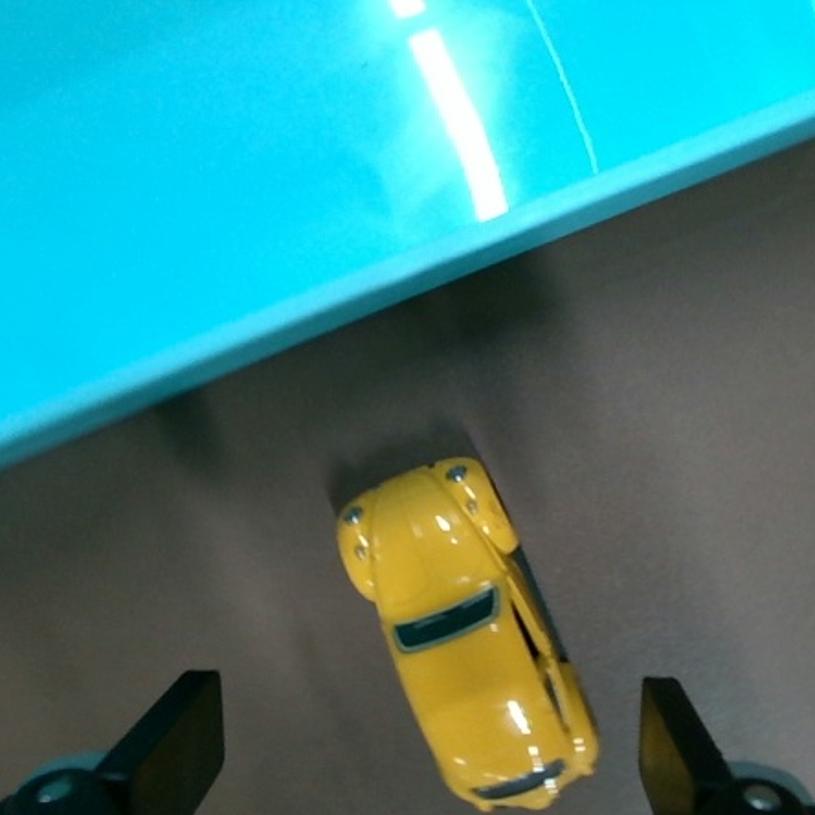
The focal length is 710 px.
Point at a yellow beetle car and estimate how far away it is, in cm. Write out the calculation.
Position in the image: (428, 546)
Edges: (396, 477), (548, 803)
Apparent size = √((548 − 396)² + (803 − 477)²) = 360 px
Physical size ≈ 9.8 cm
Distance from the camera = focal length × physical size ÷ apparent size = 710 × 9.8 ÷ 360 = 19.3 cm
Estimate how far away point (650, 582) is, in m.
0.223
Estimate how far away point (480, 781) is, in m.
0.188
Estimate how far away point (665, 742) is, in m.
0.129
